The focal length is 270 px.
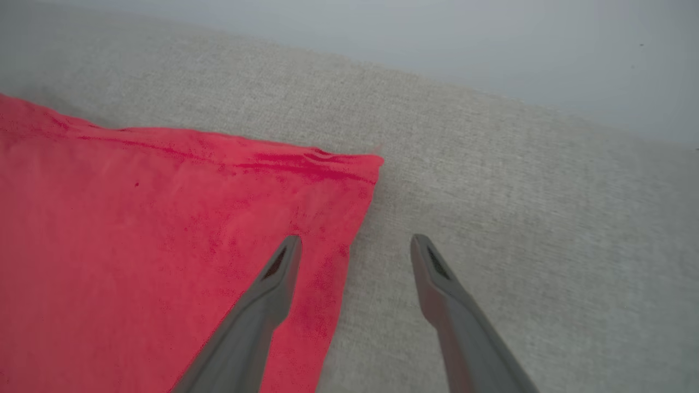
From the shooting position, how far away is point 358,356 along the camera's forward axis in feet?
0.436

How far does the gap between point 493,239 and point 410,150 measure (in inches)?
2.68

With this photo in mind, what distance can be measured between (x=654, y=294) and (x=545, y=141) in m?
0.104

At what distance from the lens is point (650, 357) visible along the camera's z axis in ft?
0.451

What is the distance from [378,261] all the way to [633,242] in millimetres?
147

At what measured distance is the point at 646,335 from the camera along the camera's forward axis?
0.451 feet

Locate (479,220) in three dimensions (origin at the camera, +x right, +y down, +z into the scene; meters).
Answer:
(0.072, 0.014, 0.151)

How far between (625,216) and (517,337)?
96 millimetres

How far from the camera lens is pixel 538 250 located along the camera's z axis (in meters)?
0.145

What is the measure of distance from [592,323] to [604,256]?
3.7 cm

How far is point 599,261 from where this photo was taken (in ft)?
0.471

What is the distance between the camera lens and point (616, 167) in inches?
6.36

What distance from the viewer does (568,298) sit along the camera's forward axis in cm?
13.8

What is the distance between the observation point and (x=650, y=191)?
6.33 inches

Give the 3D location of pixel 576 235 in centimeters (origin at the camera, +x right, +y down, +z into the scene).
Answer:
(12.5, 2.2, 14.7)

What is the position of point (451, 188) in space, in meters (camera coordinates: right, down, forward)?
(0.059, -0.004, 0.156)

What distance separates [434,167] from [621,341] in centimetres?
13.2

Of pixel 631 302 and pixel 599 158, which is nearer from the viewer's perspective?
pixel 631 302

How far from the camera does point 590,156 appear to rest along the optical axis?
162mm
